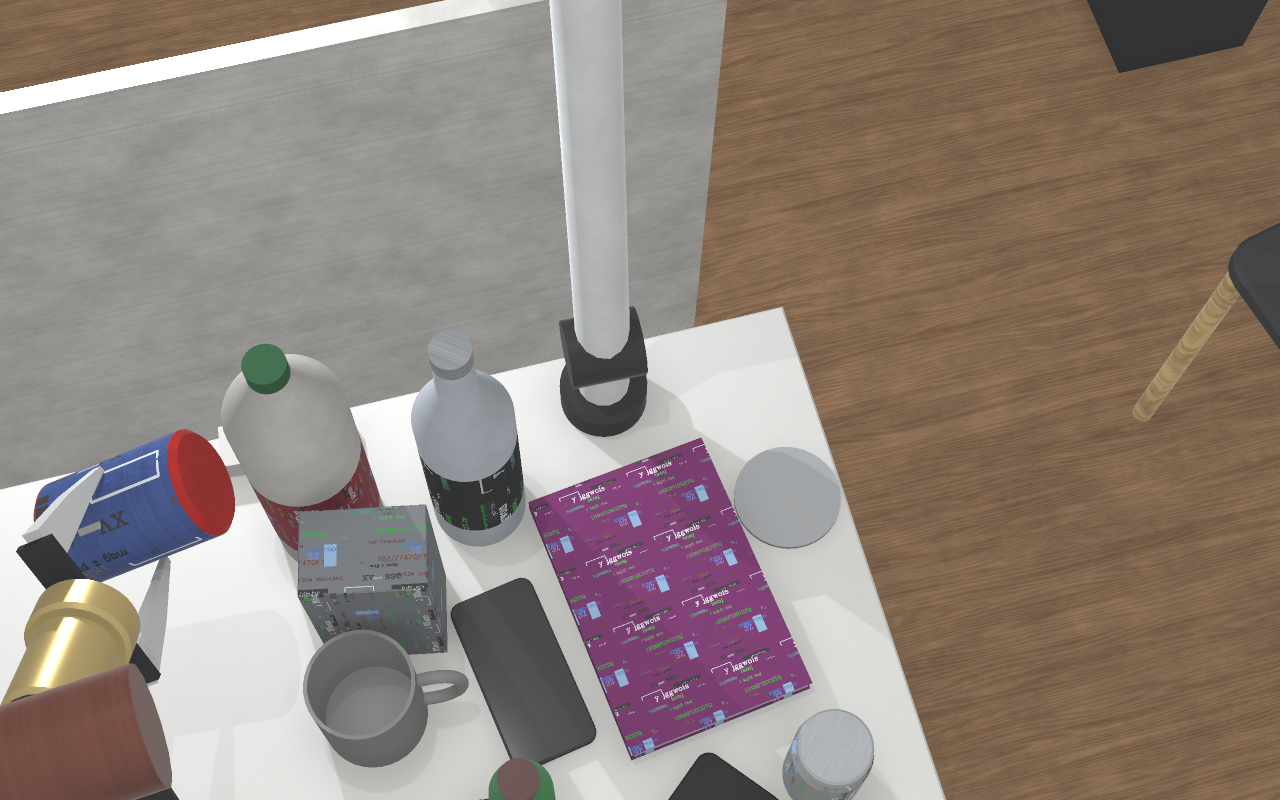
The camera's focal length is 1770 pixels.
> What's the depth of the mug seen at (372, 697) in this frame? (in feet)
4.6 feet.
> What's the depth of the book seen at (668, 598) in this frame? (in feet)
4.6 feet.
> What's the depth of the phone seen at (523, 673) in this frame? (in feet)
4.6 feet.
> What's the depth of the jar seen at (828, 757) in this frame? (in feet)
4.2 feet.
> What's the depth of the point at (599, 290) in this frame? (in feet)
4.3 feet.
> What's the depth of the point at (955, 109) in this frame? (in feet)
9.0 feet.
